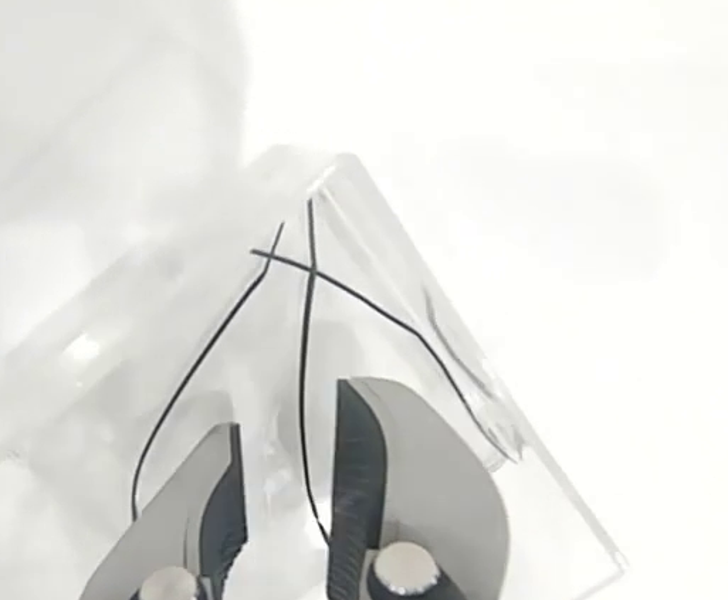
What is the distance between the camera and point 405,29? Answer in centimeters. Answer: 12.8 cm.
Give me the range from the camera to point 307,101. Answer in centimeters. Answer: 12.7 cm.
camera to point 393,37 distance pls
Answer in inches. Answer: 5.0 in.
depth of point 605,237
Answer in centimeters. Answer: 14.9 cm.
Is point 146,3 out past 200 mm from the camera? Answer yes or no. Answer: No.
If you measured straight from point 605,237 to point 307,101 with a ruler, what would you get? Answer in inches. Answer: 2.8 in.
